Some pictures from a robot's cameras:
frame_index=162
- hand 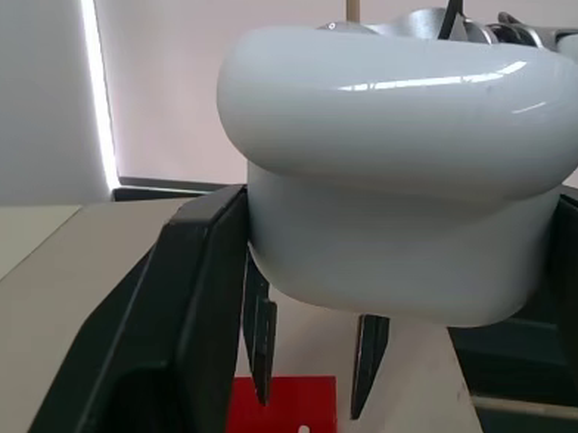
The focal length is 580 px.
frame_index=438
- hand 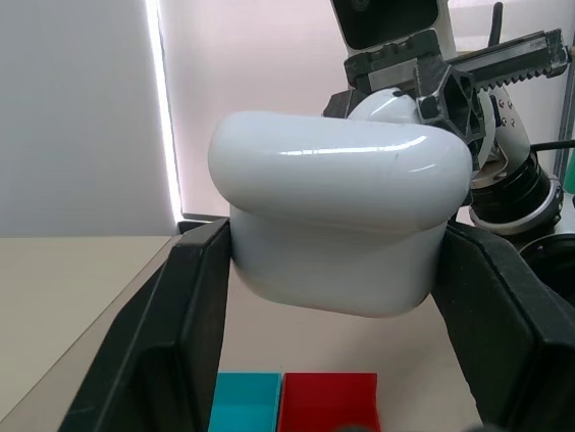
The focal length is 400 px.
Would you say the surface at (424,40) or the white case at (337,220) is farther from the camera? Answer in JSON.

{"estimate": "surface at (424,40)"}

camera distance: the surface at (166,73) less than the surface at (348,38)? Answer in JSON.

{"estimate": false}

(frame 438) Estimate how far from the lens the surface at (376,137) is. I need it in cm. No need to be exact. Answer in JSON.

{"estimate_cm": 8}

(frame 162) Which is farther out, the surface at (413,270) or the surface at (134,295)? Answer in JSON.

{"estimate": "surface at (413,270)"}

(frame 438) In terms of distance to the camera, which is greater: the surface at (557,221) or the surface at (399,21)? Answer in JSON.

{"estimate": "surface at (557,221)"}

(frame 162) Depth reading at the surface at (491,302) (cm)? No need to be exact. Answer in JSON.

{"estimate_cm": 9}

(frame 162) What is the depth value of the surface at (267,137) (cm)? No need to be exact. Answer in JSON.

{"estimate_cm": 8}

